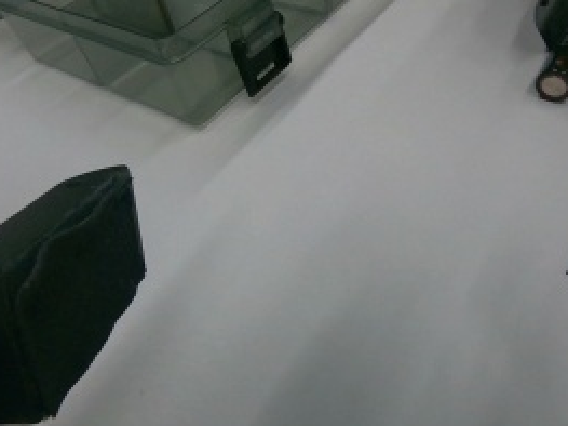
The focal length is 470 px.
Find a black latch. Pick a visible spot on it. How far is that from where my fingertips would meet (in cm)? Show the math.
Where the fingertips would meet: pixel (366, 234), depth: about 11.2 cm
Black latch: pixel (262, 52), depth: about 19.2 cm
Forward = object depth - fingertip depth = 19.2 - 11.2 = 8.0 cm
Right of the fingertips: about -3.5 cm
Down from the fingertips: about -7.0 cm
Total distance = sqrt(forward^2 + right^2 + down^2) = sqrt(8.0^2 + (-3.5)^2 + (-7.0)^2) = 11.2 cm
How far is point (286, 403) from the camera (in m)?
0.121
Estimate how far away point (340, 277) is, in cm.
14.3
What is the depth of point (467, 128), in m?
0.178
